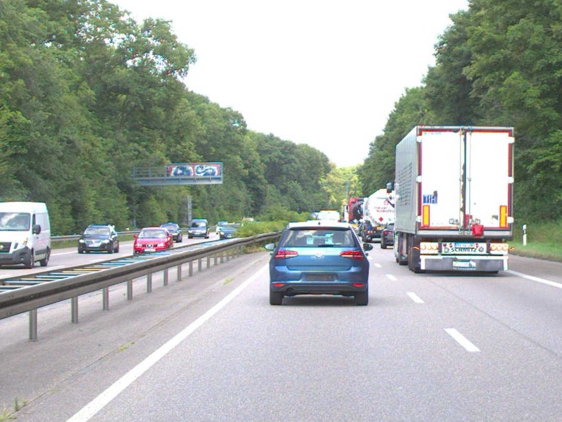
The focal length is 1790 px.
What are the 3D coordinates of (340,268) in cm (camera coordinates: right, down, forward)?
(98, 94, 2965)

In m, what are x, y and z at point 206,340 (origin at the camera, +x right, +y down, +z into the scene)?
(-0.89, 1.54, 21.51)

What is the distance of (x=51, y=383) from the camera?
54.3ft

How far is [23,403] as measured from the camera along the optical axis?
47.7 ft

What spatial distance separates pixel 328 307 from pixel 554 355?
10.4 metres

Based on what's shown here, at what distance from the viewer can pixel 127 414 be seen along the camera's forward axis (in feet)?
44.3

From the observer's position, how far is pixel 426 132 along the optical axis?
153ft

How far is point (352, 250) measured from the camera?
29721mm

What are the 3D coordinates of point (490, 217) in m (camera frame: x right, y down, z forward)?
(5.46, 0.16, 46.43)

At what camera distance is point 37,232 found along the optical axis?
66181 millimetres

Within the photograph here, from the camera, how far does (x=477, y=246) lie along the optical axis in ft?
153

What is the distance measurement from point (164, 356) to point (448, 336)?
498 cm

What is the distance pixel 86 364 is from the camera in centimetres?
1850

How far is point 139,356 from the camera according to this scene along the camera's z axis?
1884cm
